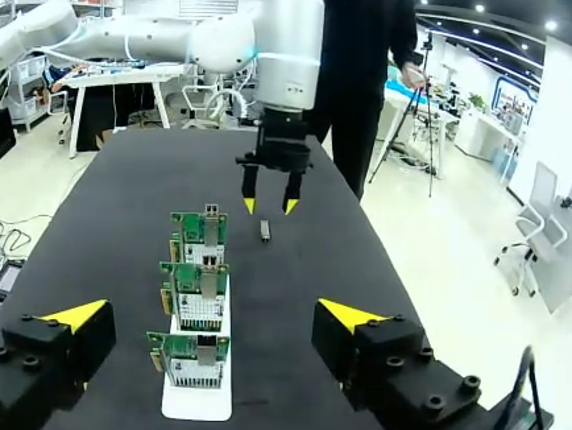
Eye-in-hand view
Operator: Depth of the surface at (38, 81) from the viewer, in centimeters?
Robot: I'd estimate 251.1 cm.
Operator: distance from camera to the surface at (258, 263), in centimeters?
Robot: Looks like 45.0 cm.
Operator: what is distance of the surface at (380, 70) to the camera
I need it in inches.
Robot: It's 38.3 in away.
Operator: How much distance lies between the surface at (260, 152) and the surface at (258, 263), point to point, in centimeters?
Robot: Straight line: 17.9 cm.
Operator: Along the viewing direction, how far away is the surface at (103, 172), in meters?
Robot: It's 0.582 m away.
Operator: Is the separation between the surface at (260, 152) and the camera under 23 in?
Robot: Yes.
